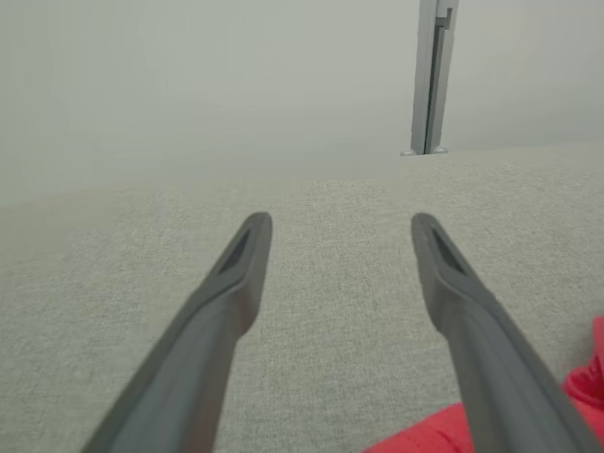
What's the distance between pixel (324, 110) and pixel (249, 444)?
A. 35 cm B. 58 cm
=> B.
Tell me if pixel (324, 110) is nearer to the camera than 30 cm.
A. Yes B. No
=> B.
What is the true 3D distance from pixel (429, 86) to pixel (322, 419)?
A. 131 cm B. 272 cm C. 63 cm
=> C.
